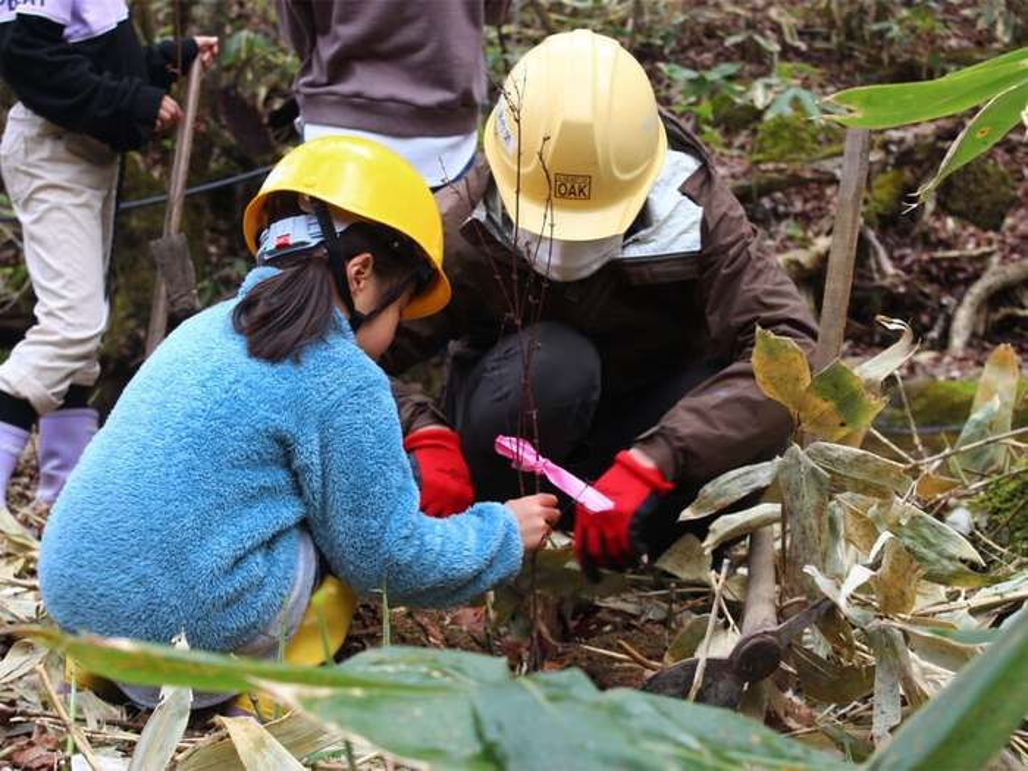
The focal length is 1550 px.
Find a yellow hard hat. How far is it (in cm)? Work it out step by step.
Pixel: (363, 198)
Edge pixels: (282, 157), (441, 244)
Span in the image = √((441 − 282)² + (244 − 157)²) = 181 px
Real span ≈ 23.2 cm
Depth = focal length × real span / span in the image = 1550 × 23.2 / 181 = 198.7 cm
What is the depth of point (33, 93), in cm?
270.3
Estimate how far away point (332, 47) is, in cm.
270.8
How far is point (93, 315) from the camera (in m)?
2.877
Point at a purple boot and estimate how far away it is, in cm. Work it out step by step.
Pixel: (62, 447)
Edge pixels: (41, 500), (78, 407)
Span in the image = √((78 − 41)² + (500 − 407)²) = 100 px
Real span ≈ 18.8 cm
Depth = focal length × real span / span in the image = 1550 × 18.8 / 100 = 291.4 cm
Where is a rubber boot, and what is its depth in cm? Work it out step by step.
Pixel: (306, 643)
Edge pixels: (237, 717), (351, 589)
Span in the image = √((351 − 237)² + (717 − 589)²) = 171 px
Real span ≈ 22.0 cm
Depth = focal length × real span / span in the image = 1550 × 22.0 / 171 = 199.4 cm
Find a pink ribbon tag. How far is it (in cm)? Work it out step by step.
Pixel: (551, 473)
Edge pixels: (497, 439), (613, 507)
Span in the image = √((613 − 497)² + (507 − 439)²) = 134 px
Real span ≈ 17.4 cm
Depth = focal length × real span / span in the image = 1550 × 17.4 / 134 = 201.3 cm
